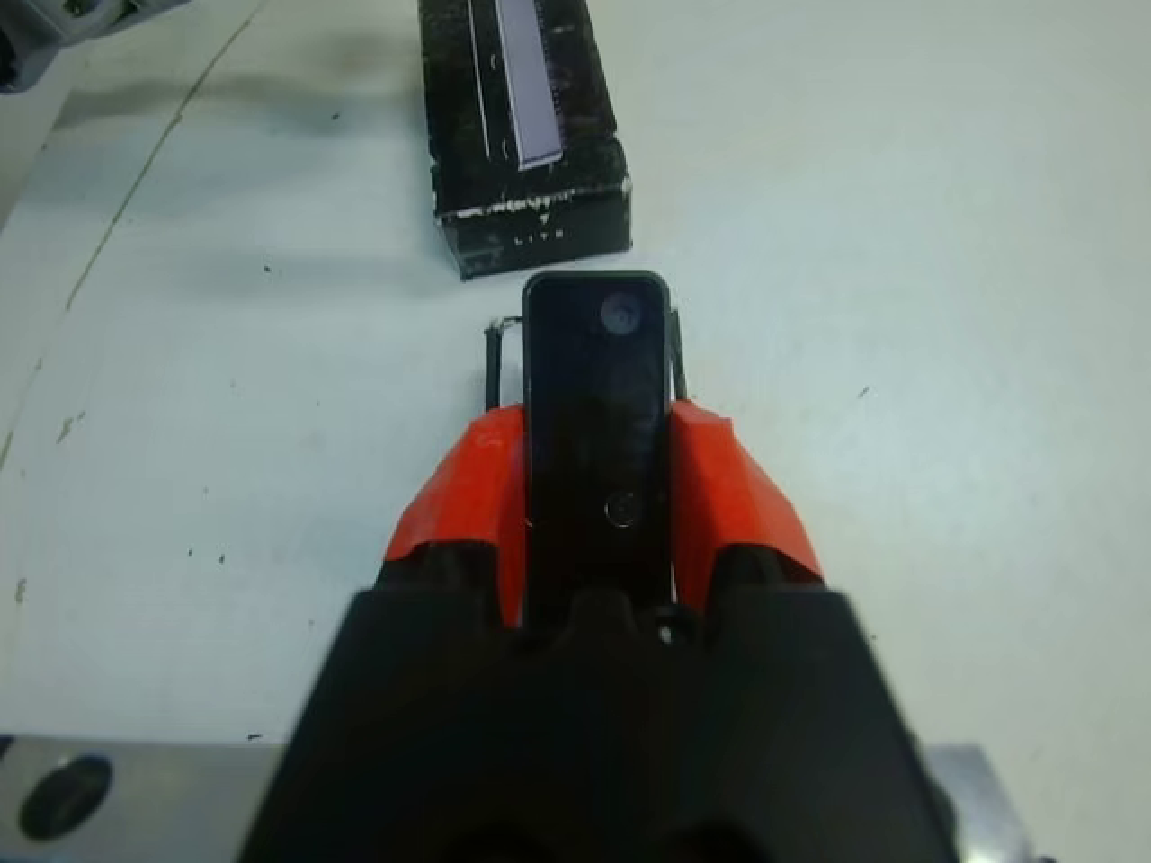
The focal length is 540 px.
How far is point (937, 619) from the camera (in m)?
0.126
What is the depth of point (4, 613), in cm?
14.2
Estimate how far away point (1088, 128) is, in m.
0.170
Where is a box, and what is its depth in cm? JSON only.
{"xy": [529, 166], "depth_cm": 15.1}
